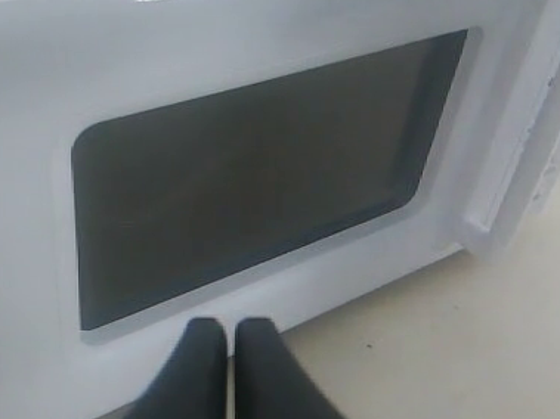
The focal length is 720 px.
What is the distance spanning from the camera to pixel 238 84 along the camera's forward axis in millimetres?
294

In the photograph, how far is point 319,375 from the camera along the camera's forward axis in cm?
45.5

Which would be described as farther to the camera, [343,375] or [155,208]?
[343,375]

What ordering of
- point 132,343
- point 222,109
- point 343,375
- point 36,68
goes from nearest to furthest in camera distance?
point 36,68 < point 222,109 < point 132,343 < point 343,375

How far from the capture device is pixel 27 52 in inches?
9.18

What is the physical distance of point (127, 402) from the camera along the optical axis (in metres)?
0.392

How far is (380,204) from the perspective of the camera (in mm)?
442

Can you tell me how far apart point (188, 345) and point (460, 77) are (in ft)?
1.039

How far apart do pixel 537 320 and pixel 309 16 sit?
317 millimetres

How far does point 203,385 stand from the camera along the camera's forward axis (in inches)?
3.51

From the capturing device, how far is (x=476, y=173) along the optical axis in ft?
1.484

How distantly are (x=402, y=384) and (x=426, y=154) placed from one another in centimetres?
14.4

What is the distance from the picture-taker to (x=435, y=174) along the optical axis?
17.63 inches

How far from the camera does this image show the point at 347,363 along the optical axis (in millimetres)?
465

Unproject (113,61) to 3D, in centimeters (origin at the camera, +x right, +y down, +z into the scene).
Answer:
(-5.9, -5.2, 25.3)

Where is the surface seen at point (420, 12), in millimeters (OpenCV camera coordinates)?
(61, -86, 323)

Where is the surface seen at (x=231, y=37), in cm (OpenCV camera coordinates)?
(-1.9, -6.5, 27.5)

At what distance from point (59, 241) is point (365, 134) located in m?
0.170

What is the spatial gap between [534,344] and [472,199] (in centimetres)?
11.0

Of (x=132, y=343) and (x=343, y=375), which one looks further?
(x=343, y=375)

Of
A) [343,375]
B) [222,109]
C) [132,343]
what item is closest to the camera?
[222,109]

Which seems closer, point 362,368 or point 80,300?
point 80,300

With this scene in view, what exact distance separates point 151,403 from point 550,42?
36.1cm
